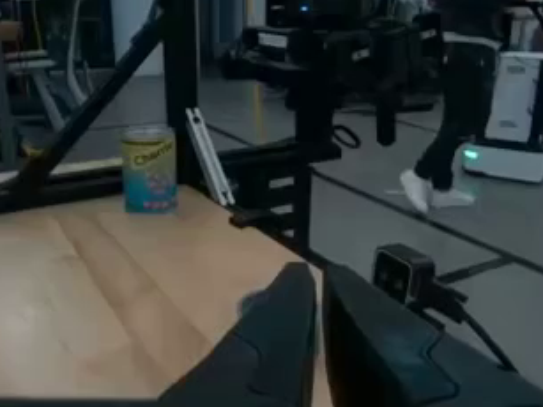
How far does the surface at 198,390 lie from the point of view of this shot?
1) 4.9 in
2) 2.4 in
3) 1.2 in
2)
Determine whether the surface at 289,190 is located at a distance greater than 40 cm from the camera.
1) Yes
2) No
1)
